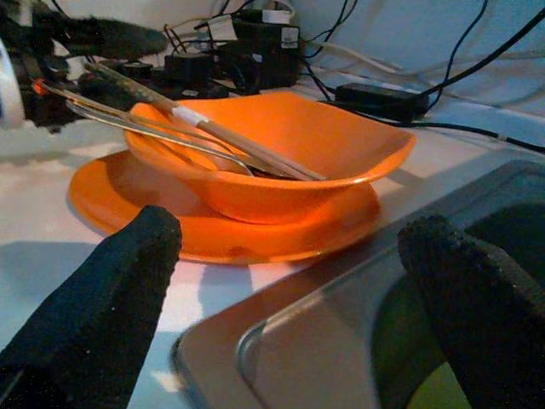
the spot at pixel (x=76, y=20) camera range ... 26 cm
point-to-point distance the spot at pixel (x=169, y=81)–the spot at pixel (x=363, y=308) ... 44 cm
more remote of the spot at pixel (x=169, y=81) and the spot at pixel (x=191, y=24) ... The spot at pixel (x=191, y=24)
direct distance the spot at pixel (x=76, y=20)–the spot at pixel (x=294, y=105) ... 19 cm
